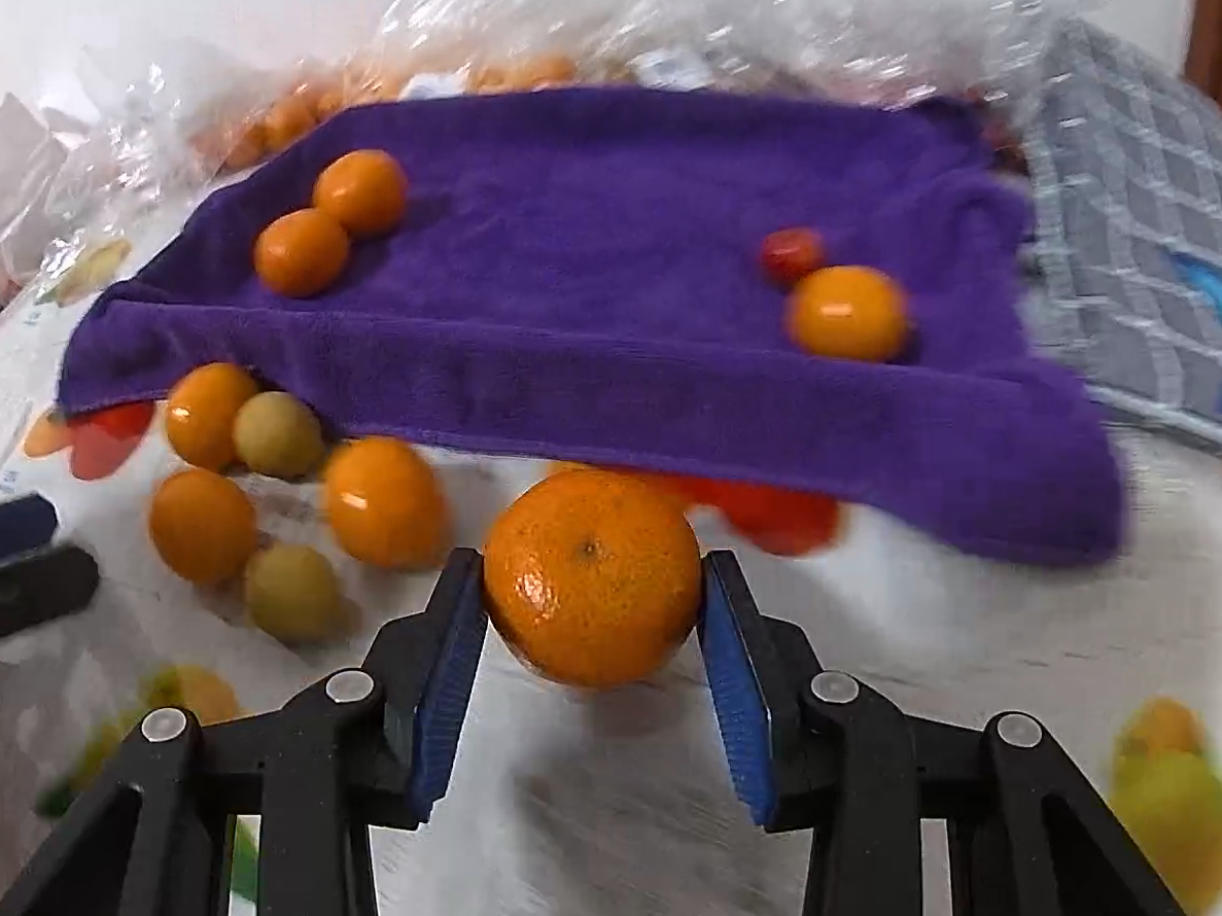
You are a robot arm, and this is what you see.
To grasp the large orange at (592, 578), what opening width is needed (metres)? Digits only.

0.038

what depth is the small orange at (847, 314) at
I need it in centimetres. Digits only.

17.0

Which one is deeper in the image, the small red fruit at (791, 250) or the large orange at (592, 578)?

small red fruit

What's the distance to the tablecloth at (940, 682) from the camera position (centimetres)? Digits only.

11.8

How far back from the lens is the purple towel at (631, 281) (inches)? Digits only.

9.0

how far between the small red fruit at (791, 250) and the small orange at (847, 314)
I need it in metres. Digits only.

0.047

